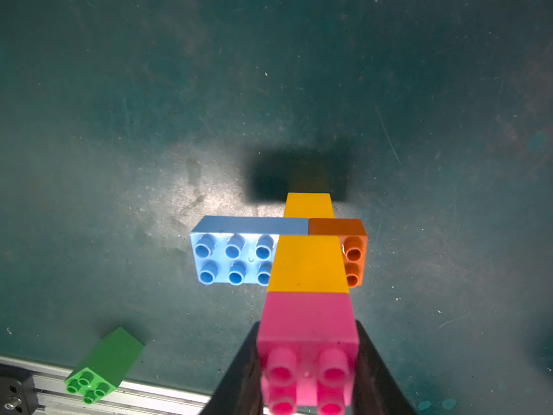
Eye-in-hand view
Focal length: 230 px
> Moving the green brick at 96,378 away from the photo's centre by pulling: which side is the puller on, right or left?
Left.
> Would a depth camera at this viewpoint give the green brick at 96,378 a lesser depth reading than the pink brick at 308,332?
No.
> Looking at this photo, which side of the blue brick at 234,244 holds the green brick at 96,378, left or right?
Left.
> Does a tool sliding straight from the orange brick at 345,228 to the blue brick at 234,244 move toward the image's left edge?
Yes.
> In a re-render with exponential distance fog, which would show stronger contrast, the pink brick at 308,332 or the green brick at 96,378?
The pink brick.
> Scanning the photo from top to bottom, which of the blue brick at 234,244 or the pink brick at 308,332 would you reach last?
The pink brick.
